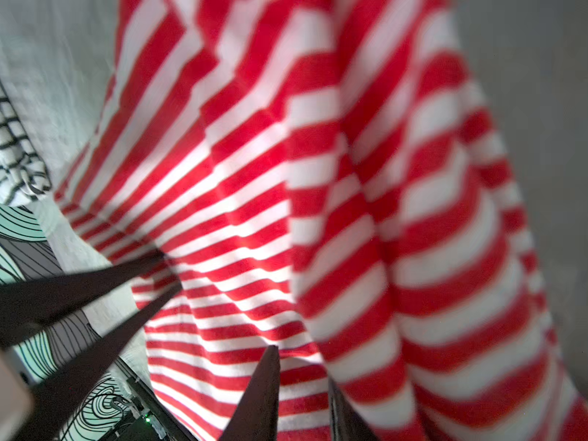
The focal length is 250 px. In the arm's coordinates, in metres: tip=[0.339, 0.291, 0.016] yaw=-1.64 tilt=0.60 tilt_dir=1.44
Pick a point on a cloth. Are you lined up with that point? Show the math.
Cloth: at (10, 164)
Spot straight below the gripper: (309, 343)
Offset right in the picture ≈ -0.367 m
Offset up in the picture ≈ 0.024 m
Picture right, in the arm's axes = (cos(yaw), sin(yaw)) = (cos(-1.64), sin(-1.64)) = (-0.069, -0.998)
Picture up, in the arm's axes = (-sin(yaw), cos(yaw)) = (0.998, -0.069)
Move = offset right * picture right + offset up * picture up = -0.367 * (-0.069, -0.998) + 0.024 * (0.998, -0.069) = (0.049, 0.365) m
Goal = tip + move = (0.339, 0.291) + (0.049, 0.365) = (0.388, 0.656) m
Length of the move = sqrt(0.049^2 + 0.365^2) = 0.368 m
Lined up (within 0.02 m)? 0.368 >= 0.02, so no
